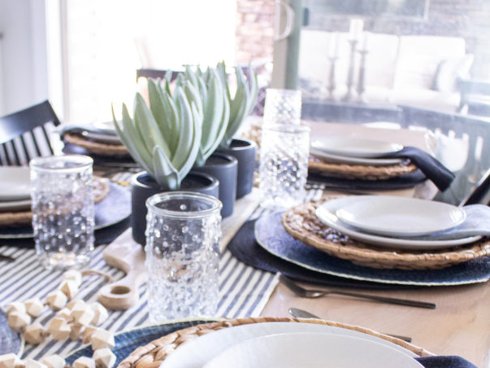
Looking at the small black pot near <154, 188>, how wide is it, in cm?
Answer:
about 9.4 cm
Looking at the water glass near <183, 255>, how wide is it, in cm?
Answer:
about 7.0 cm
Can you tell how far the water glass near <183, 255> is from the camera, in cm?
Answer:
about 99.2 cm
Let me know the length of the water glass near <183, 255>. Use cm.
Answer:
about 12.0 cm
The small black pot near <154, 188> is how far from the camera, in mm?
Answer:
about 1125 mm
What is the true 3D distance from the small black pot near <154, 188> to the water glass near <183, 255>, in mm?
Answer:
about 157 mm
